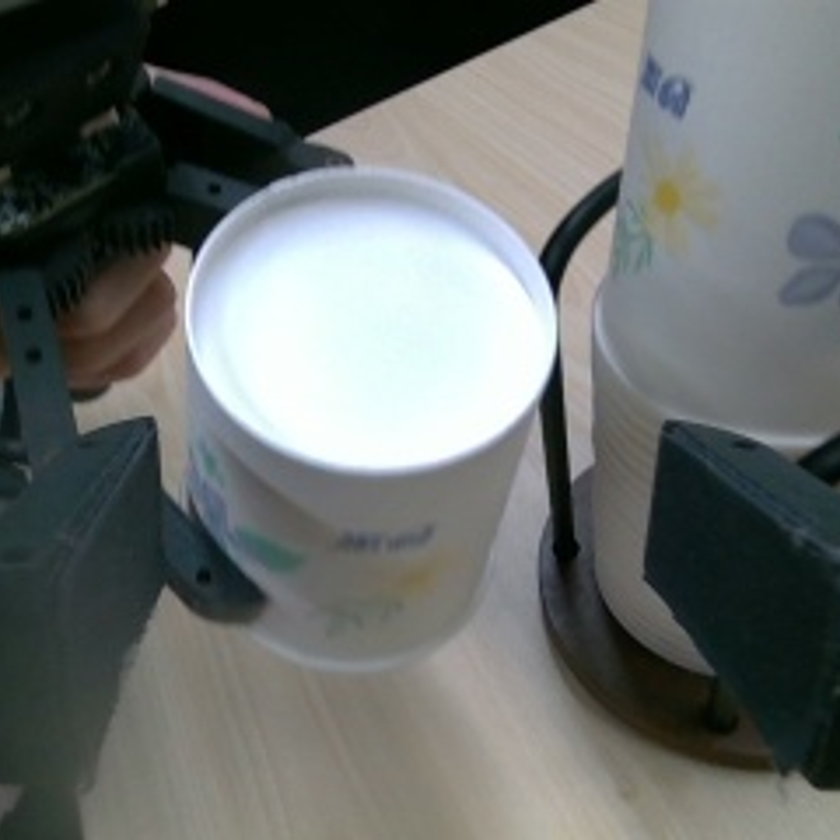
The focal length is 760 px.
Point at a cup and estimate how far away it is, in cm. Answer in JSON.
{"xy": [372, 306], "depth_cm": 11.2}
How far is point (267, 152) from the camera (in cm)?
18.2
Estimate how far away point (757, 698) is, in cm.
7.7
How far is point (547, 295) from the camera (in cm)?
11.4
